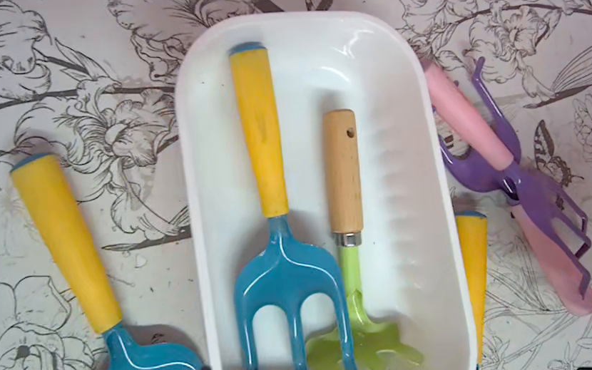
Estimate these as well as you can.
From the lens, the spot at 377,363 is about 337 millimeters away.
From the lens, the spot at 326,42 is about 313 millimeters away.
From the lens, the spot at 494,112 is about 402 millimeters away.
From the lens, the spot at 50,135 is about 294 millimeters away.
From the lens, the spot at 434,335 is about 334 millimeters away.
